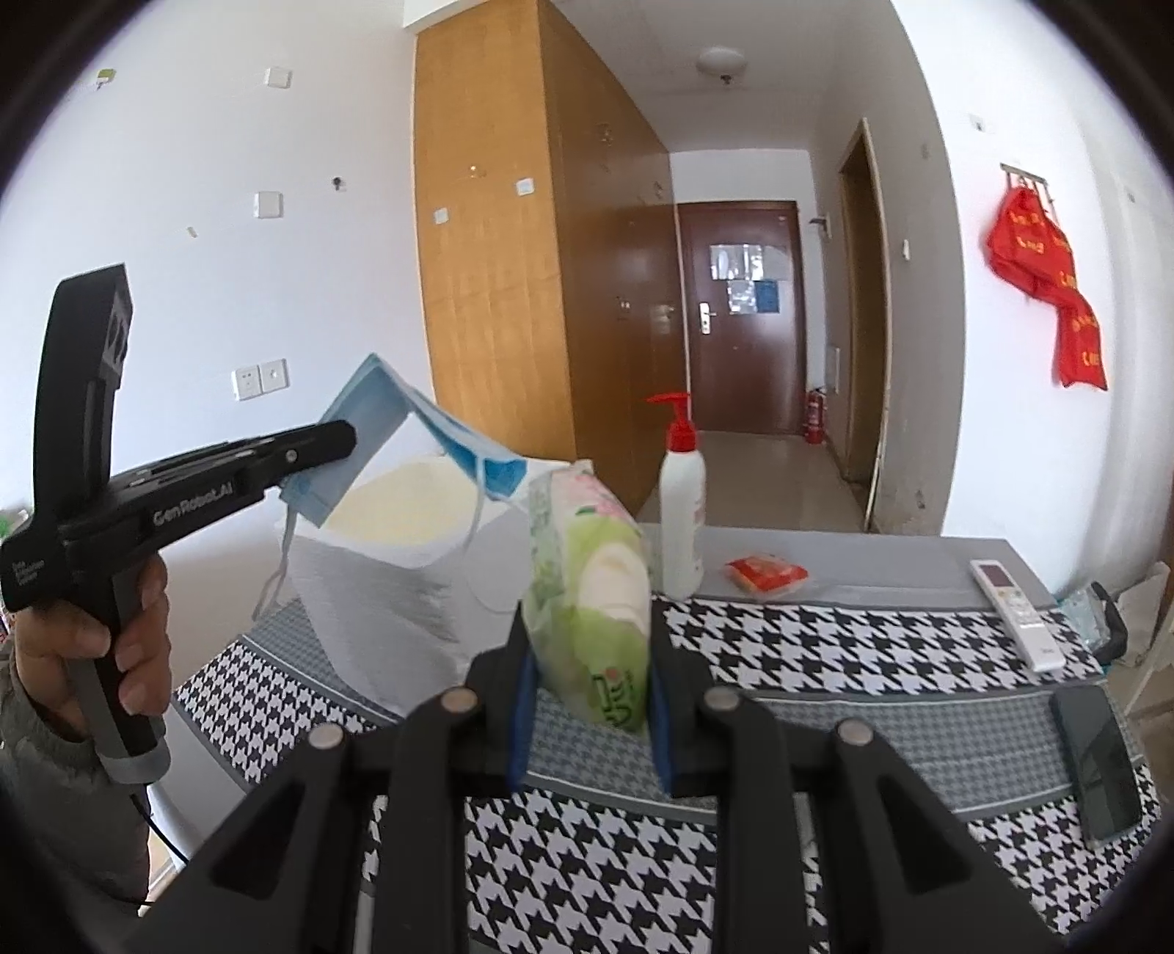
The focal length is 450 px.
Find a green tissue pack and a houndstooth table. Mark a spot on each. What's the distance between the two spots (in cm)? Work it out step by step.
Green tissue pack: pixel (594, 587), depth ≈ 9.9 cm
Houndstooth table: pixel (843, 646), depth ≈ 33.6 cm
Gap in the image plane ≈ 25.0 cm
Depth gap = 33.6 - 9.9 = 23.7 cm
Total distance = √(gap in the image plane² + depth gap²) = √(25.0² + 23.7²) = 34.4 cm
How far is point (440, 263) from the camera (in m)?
1.475
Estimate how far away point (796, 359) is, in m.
3.400
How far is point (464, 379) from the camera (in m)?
1.638
